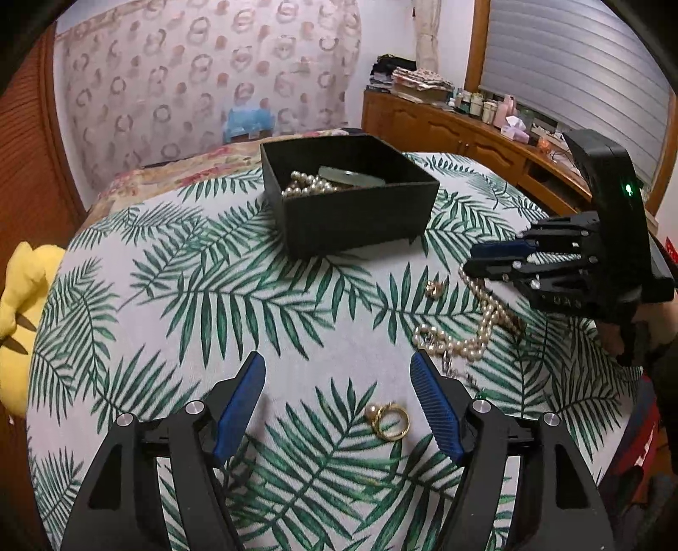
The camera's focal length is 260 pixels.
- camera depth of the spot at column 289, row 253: 19.1 cm
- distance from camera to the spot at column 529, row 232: 17.8 cm
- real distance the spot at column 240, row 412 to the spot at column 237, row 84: 211.6 cm
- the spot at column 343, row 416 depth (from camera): 12.7 cm
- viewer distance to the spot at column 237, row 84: 136.5 cm
